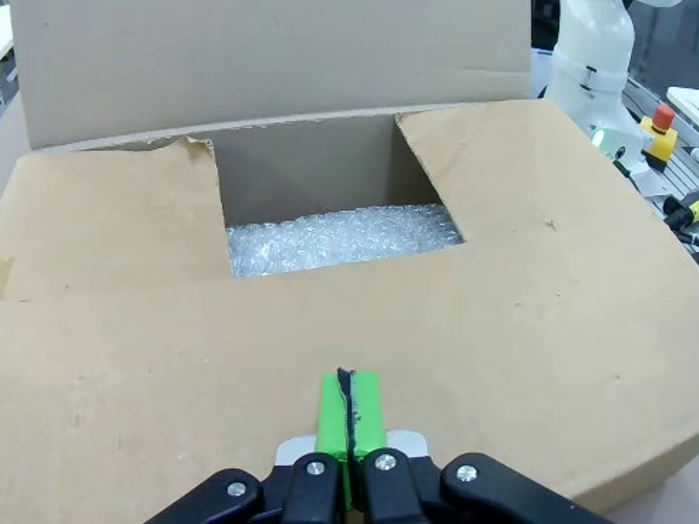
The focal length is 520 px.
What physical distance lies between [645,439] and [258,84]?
282mm

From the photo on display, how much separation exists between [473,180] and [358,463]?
194 mm

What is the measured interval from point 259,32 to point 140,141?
0.10 meters

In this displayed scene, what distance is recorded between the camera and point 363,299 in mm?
203

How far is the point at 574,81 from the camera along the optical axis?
628mm

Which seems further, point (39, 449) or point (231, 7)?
point (231, 7)

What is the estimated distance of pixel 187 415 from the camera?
0.521 feet

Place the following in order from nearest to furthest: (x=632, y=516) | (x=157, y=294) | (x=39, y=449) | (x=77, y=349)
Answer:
1. (x=39, y=449)
2. (x=77, y=349)
3. (x=157, y=294)
4. (x=632, y=516)

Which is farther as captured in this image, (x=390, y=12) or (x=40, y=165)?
(x=390, y=12)

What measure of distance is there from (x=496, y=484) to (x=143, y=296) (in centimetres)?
15.4

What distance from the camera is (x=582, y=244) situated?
0.768 feet

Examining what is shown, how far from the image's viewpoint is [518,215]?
0.811 feet

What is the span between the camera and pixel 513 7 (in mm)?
326

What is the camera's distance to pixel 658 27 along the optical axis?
9.168 feet

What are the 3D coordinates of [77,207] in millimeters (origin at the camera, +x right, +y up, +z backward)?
(-138, 28, -237)

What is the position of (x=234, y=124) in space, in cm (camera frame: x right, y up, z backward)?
(-7.0, 8.5, -30.3)

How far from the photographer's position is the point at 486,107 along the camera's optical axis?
0.33m

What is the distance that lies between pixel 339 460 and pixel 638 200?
0.792 feet

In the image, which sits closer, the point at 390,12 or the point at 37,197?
the point at 37,197

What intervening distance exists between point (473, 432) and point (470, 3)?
0.933 ft

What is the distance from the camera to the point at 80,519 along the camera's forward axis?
0.13 metres

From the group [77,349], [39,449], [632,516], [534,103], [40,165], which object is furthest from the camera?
[534,103]

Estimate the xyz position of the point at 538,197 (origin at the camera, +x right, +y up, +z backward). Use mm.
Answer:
(100, 34, -259)
